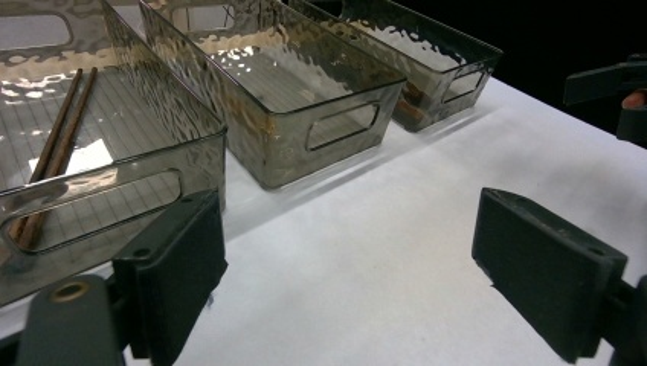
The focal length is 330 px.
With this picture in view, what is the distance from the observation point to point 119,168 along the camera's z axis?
0.17 m

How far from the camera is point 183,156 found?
0.19 meters

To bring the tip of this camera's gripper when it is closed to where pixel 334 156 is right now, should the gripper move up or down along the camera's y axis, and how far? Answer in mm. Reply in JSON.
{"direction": "up", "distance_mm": 33}

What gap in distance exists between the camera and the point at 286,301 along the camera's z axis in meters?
0.21

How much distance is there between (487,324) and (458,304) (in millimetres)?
21

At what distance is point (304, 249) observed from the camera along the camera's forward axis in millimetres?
243

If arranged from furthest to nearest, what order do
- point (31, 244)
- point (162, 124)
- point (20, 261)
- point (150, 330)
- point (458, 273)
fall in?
point (162, 124)
point (458, 273)
point (31, 244)
point (20, 261)
point (150, 330)

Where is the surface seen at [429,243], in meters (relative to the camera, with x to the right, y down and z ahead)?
(0.086, 0.048, 0.267)

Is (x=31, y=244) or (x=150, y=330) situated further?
(x=31, y=244)

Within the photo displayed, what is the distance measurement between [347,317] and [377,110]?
0.18 metres

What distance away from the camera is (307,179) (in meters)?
0.30

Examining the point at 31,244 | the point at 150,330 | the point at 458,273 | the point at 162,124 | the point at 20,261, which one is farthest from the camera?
the point at 162,124

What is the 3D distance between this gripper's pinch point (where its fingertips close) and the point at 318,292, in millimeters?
125

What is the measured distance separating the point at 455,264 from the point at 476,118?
0.26m

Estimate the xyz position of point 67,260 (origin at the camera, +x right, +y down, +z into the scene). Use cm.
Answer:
(-14.5, 4.3, 18.6)

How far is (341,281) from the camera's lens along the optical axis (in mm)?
228

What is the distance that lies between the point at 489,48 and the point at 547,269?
436mm

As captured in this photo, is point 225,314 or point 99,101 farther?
point 99,101

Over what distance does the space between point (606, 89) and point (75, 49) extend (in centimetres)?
51.1

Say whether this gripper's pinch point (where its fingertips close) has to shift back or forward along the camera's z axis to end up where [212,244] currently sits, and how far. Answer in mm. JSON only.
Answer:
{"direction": "back", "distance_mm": 21}

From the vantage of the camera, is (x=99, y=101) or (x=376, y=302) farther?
(x=99, y=101)

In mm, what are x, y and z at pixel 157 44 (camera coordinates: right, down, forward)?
(-177, -148, 352)

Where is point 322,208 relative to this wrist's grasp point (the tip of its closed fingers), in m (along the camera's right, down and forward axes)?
(-0.010, 0.013, 0.162)

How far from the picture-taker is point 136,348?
6.9 centimetres

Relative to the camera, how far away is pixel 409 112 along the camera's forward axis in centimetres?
37.7

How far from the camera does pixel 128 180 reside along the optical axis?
7.05 inches

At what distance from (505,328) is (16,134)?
0.41 m
